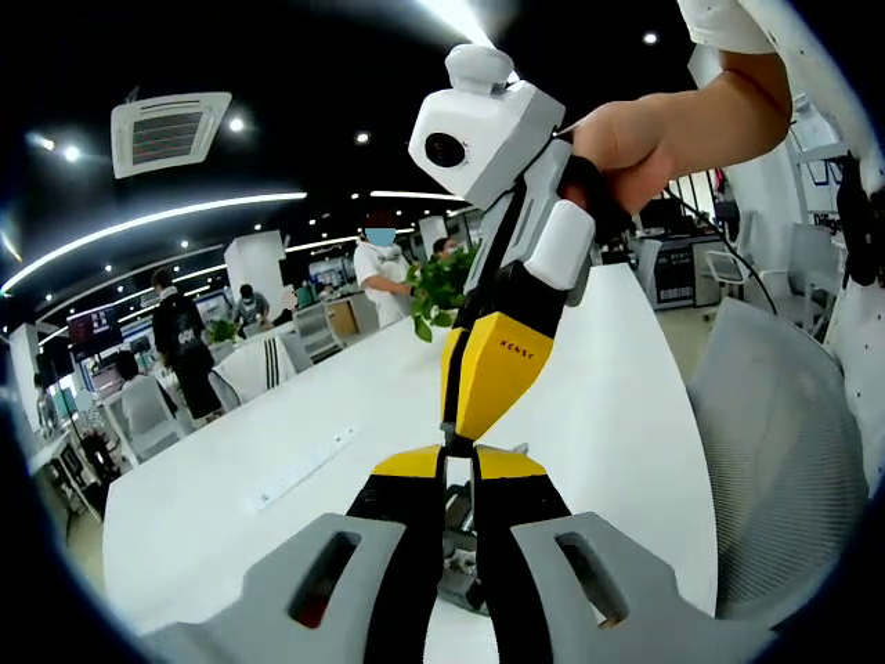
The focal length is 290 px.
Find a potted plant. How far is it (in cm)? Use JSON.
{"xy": [437, 282], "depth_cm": 79.5}
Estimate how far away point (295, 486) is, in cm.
38.1
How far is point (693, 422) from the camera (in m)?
0.287
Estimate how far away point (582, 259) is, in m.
0.101
